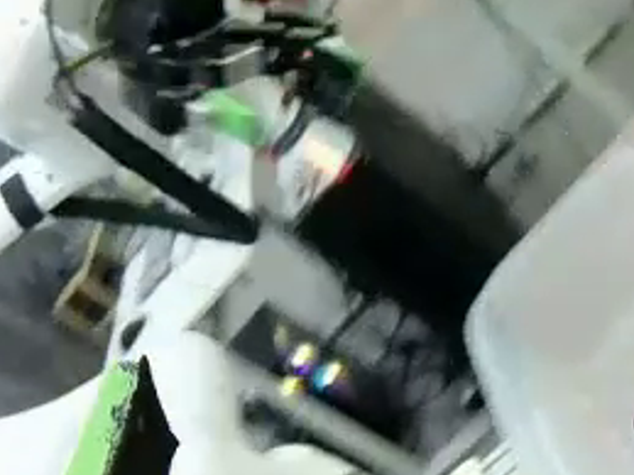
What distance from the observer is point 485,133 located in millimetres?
3005

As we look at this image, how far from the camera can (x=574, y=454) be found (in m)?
0.67

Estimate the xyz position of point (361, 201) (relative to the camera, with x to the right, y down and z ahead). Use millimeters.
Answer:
(92, -74, 1883)

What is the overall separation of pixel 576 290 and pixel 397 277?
1203 mm

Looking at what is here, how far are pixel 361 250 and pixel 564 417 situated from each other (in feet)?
4.08

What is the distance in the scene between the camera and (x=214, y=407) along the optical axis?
784mm

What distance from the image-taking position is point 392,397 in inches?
100.63

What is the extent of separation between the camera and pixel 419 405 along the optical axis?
243.4 cm

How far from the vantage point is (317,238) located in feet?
6.31

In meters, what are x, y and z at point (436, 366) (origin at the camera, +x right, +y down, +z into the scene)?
(0.332, 0.363, 2.471)

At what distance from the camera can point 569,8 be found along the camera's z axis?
3125 millimetres

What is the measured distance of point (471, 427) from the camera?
7.289 ft

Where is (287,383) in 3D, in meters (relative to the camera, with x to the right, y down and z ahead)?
(-0.085, 0.411, 2.497)

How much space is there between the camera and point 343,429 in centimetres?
223.3
